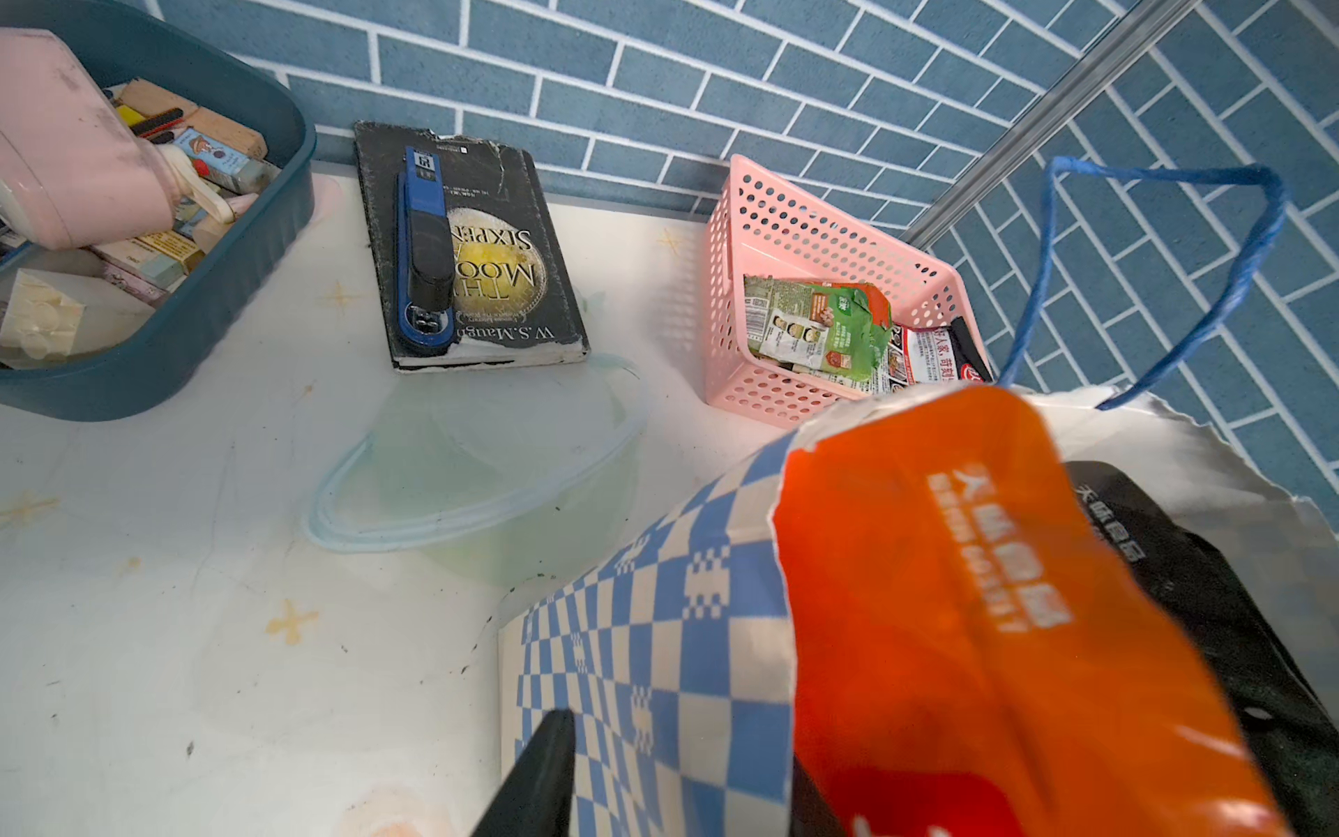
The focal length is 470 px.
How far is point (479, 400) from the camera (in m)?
0.355
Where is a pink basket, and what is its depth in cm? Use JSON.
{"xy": [778, 234], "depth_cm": 55.7}
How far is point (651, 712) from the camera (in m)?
0.099
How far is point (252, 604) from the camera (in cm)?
25.8
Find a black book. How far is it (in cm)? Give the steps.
Pixel: (518, 318)
Opposite edges: (373, 258), (552, 227)
Size in pixels = sqrt((552 - 373)^2 + (258 - 227)^2) = 182 px
Physical size: about 14.8 cm
Distance = focal length * physical size / size in pixels = 470 * 14.8 / 182 = 38.2 cm
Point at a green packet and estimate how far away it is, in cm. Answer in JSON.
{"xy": [820, 326], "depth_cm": 48.7}
